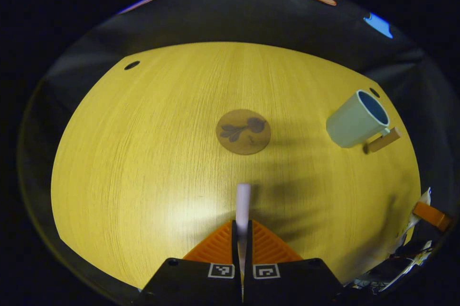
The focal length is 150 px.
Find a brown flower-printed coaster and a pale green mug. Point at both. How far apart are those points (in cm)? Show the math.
Brown flower-printed coaster: pixel (243, 131), depth ≈ 20.5 cm
Pale green mug: pixel (356, 121), depth ≈ 16.4 cm
Difference in the image plane ≈ 15.9 cm
Depth difference = 20.5 − 16.4 = 4.1 cm
Straight-line distance = √(difference in the image plane² + depth difference²) = √(15.9² + 4.1²) = 16.4 cm
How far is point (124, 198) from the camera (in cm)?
15.0
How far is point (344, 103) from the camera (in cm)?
17.9
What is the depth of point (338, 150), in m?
0.222
